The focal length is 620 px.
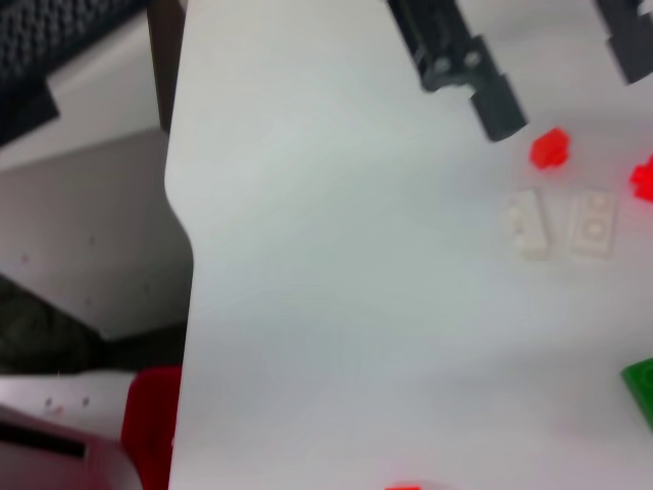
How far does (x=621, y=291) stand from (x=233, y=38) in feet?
0.89

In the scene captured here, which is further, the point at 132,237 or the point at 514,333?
the point at 132,237

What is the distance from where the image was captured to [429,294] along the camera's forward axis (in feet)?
0.97

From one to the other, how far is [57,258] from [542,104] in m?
0.67

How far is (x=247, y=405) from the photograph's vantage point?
0.946 feet

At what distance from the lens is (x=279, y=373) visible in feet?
0.96

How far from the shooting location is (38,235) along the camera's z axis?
74.5 centimetres

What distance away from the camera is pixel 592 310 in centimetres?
27.9

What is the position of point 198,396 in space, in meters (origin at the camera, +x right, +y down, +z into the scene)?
(-0.064, 0.070, 0.295)

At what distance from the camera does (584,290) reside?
284 mm

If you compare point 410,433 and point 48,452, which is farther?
point 48,452

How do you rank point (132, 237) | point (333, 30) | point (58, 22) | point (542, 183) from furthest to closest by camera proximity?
point (132, 237), point (58, 22), point (333, 30), point (542, 183)

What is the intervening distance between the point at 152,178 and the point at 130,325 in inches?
15.87

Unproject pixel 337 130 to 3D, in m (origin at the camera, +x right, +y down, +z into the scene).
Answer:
(0.002, -0.067, 0.348)

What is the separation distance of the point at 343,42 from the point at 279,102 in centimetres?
5.5

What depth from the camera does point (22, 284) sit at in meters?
0.84

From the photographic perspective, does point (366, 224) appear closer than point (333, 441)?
No

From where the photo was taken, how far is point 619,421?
257mm

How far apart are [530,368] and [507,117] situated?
116mm

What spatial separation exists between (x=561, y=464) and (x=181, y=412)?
0.17 metres

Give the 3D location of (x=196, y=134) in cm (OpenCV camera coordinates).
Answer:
(-8.0, -6.8, 36.5)

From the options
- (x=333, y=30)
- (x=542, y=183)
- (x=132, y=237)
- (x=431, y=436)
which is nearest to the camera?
(x=431, y=436)

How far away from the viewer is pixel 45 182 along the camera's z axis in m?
0.66
